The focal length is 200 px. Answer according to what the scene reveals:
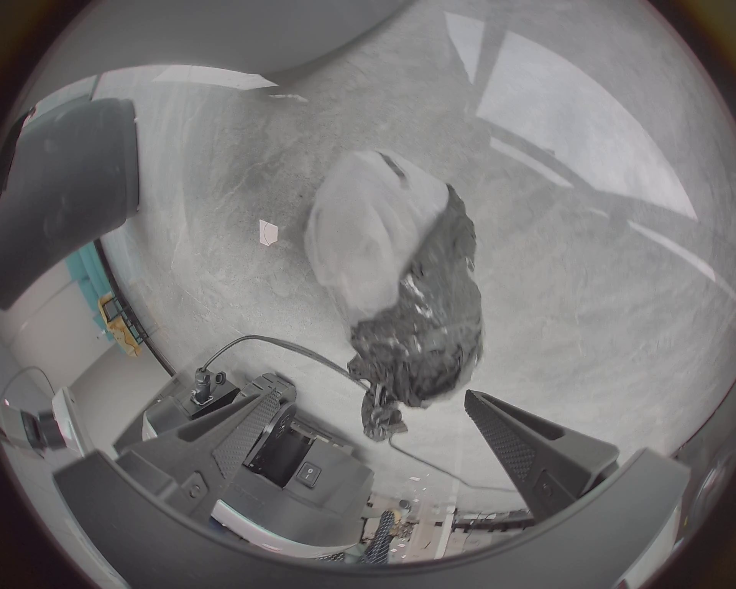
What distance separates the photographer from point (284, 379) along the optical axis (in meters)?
0.328

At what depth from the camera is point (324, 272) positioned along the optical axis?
0.547 ft

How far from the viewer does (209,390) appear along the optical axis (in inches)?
10.53

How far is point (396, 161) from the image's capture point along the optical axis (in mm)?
104

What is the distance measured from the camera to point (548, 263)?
0.099 m
